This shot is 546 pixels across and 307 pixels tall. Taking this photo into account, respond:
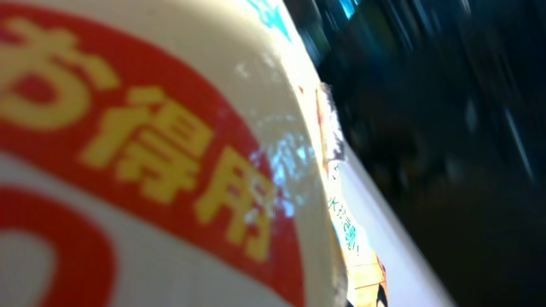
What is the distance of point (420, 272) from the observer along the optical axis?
0.694 meters

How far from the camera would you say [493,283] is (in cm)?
76.1

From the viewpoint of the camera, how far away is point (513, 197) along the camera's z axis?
730mm

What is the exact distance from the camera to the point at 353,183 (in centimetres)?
62.0

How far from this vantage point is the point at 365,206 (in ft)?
2.071

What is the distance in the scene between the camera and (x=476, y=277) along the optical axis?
76.4 centimetres

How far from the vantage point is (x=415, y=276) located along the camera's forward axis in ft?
2.245
